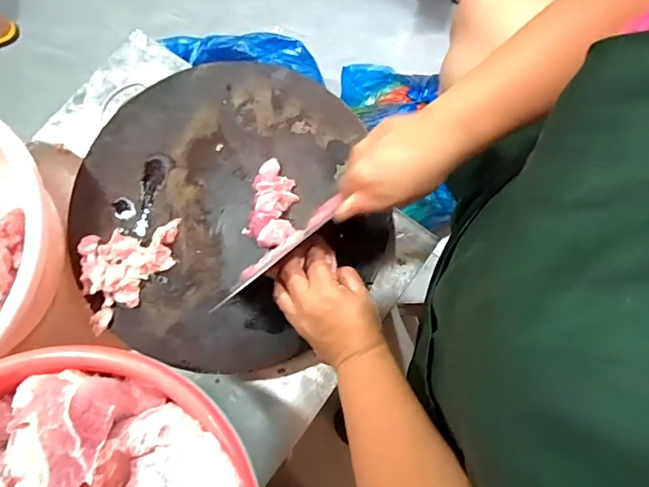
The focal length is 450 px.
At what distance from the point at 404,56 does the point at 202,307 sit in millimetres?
1149

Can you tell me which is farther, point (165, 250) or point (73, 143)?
point (73, 143)

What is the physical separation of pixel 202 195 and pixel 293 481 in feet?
1.25

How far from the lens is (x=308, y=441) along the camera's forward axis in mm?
640

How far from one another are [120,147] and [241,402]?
1.046 ft

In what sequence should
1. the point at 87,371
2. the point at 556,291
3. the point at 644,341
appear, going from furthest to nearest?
the point at 87,371
the point at 556,291
the point at 644,341

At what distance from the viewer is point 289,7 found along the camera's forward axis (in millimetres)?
1425

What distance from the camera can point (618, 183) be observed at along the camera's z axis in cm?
18.2

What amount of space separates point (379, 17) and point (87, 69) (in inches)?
36.92

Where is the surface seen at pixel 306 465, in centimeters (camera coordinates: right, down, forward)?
(-2.3, 29.8, 61.2)

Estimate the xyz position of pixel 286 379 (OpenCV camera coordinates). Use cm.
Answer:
(-4.1, 15.3, 51.4)

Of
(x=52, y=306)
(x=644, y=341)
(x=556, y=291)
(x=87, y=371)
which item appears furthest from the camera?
(x=52, y=306)

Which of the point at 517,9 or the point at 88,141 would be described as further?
the point at 88,141

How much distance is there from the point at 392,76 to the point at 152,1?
97.9 centimetres

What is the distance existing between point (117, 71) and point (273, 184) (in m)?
0.27

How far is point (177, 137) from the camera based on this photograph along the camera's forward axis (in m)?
0.53

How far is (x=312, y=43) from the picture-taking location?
141.0 cm

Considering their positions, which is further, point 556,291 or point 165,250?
point 165,250

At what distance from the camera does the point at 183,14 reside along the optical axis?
5.118 feet

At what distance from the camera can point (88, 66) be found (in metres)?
1.52

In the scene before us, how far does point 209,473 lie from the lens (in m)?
0.36

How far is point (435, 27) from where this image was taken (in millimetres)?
1362

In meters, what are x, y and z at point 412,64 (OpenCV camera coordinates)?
(0.272, -0.548, 1.363)
